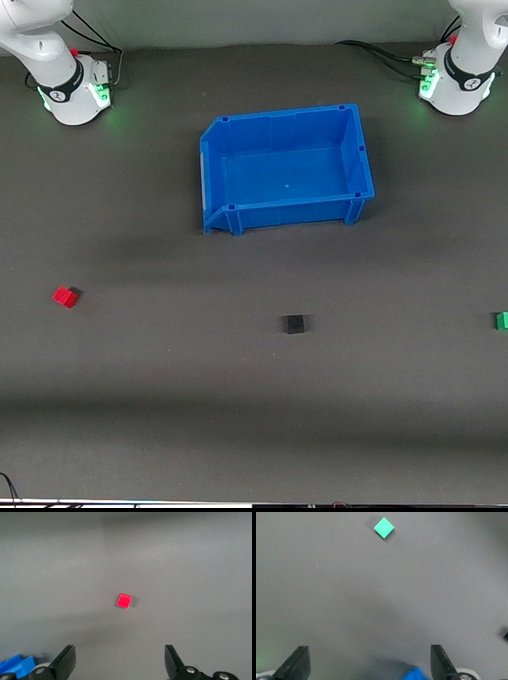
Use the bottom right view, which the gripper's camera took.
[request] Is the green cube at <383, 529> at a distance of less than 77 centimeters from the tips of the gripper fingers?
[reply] yes
